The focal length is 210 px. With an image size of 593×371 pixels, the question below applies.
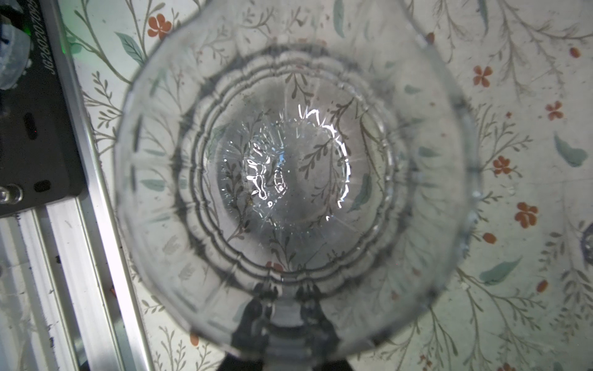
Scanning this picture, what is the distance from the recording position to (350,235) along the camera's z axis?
14.0 centimetres

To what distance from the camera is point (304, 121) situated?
13.8 centimetres

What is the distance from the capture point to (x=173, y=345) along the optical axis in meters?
0.141

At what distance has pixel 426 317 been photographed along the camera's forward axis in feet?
0.469

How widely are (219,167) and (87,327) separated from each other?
0.449 ft

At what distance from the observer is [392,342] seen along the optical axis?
0.469 ft

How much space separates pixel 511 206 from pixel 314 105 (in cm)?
15.0

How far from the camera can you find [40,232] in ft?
0.456

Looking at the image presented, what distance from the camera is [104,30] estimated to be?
0.136 m

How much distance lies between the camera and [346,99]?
0.456 feet

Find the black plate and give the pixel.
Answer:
(34,129)

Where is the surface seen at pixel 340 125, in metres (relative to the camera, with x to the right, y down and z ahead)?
(0.036, -0.035, 0.139)

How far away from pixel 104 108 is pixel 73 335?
146mm

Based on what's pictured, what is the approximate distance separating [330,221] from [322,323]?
0.239 feet

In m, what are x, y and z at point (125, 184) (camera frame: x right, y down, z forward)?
(-0.104, 0.002, 0.135)
